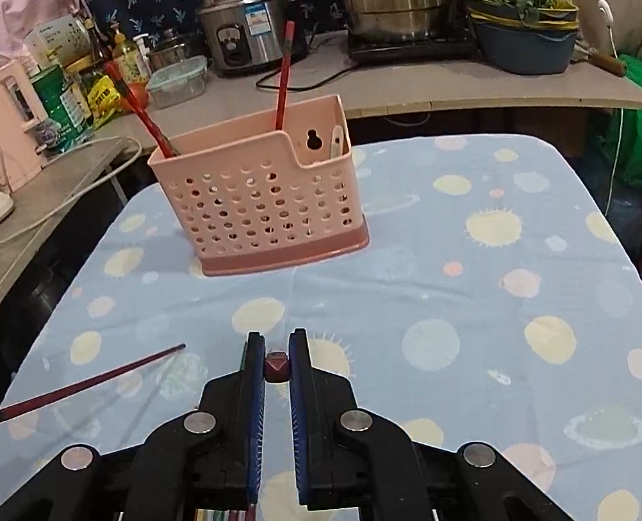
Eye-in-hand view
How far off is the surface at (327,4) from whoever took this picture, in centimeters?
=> 100.1 centimeters
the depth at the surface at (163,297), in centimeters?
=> 41.1 centimeters
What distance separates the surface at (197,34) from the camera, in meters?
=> 0.984 meters
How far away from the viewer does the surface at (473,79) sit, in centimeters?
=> 64.0 centimeters
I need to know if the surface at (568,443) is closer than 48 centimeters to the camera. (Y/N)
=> Y
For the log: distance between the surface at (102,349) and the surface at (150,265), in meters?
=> 0.130 meters
